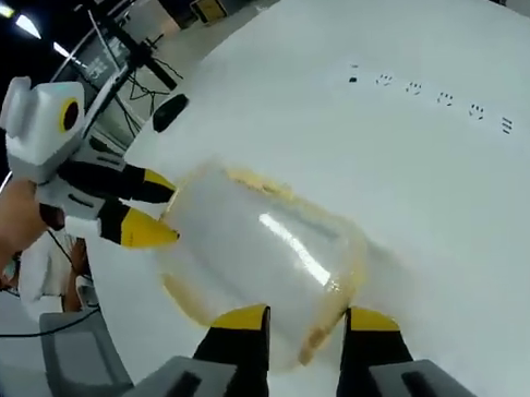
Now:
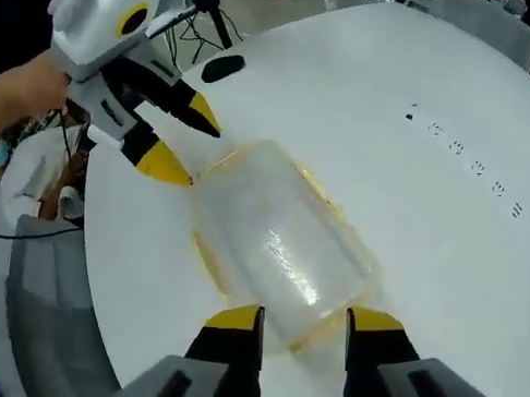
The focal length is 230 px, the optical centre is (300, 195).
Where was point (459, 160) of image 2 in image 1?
[421, 99]
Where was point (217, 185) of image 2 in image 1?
[192, 223]
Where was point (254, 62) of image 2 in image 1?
[196, 95]
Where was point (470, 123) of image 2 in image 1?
[420, 59]
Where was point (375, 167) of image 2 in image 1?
[332, 144]
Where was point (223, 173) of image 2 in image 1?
[194, 210]
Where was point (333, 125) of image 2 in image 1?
[279, 122]
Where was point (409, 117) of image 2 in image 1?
[353, 80]
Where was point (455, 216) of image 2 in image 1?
[437, 159]
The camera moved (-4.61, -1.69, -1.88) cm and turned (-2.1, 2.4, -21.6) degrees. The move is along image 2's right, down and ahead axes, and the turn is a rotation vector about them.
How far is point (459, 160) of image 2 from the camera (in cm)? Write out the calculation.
In image 1: (421, 99)
Lens distortion: too large to triangulate
Depth: about 25.9 cm
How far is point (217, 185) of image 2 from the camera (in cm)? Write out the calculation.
In image 1: (192, 223)
Lens distortion: too large to triangulate
Depth: about 29.5 cm
